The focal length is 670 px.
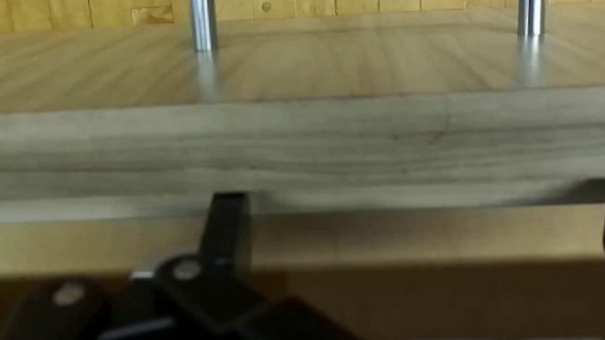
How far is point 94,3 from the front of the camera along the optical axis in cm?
91.7

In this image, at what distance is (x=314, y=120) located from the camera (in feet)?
0.459

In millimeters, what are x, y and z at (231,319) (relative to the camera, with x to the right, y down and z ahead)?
(-10, 22, 99)

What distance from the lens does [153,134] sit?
0.142 m

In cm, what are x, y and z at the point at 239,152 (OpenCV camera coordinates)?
(-1.3, -0.4, 14.3)

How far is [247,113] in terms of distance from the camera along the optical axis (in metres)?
0.140

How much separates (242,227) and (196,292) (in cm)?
2.8

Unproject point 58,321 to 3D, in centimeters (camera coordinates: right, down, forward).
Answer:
(-3.7, 2.3, 10.3)

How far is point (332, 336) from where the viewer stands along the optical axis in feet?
0.306

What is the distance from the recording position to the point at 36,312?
106mm

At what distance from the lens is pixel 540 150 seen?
0.141 metres

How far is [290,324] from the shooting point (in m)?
0.096

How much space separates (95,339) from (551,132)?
9.7 cm

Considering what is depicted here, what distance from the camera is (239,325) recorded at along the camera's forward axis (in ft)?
0.315
